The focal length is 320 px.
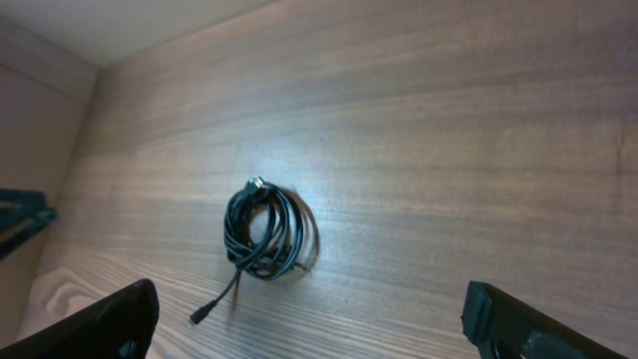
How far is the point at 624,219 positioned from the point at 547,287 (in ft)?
0.281

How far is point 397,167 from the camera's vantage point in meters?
0.394

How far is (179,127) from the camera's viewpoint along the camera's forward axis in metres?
0.647

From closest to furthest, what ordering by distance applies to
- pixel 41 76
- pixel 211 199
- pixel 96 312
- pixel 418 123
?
pixel 96 312 → pixel 418 123 → pixel 211 199 → pixel 41 76

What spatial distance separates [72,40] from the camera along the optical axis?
2.682ft

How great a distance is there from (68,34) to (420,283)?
0.974 meters

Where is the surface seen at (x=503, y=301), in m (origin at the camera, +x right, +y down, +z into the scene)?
(0.047, 0.030, 0.079)

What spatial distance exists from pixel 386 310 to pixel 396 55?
1.065ft

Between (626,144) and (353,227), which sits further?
(353,227)

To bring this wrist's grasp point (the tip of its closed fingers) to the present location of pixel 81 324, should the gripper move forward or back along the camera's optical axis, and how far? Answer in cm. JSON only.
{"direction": "back", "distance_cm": 2.9}

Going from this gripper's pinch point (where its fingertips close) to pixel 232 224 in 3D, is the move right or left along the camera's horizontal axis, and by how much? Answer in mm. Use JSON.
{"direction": "left", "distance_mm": 122}

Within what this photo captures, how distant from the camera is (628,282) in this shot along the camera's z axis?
265 mm

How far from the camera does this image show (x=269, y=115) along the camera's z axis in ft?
1.730

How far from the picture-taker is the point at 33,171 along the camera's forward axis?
0.802m

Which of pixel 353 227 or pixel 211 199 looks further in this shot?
pixel 211 199

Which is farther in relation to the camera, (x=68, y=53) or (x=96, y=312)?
(x=68, y=53)

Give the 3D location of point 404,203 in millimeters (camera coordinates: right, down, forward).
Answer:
(103, 29, 378)

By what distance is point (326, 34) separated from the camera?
1.679 feet

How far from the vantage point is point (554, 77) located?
332mm

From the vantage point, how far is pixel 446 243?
343 mm

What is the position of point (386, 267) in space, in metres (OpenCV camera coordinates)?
(0.080, 0.101, 0.368)

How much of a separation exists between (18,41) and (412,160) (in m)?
0.974

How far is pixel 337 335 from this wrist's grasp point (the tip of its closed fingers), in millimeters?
319

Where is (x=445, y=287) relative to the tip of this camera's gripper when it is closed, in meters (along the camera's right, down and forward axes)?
(0.134, 0.078, 0.238)

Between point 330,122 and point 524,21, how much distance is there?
0.257 m

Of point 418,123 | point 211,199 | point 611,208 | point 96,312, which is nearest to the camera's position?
point 96,312

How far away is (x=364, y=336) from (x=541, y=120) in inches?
11.70
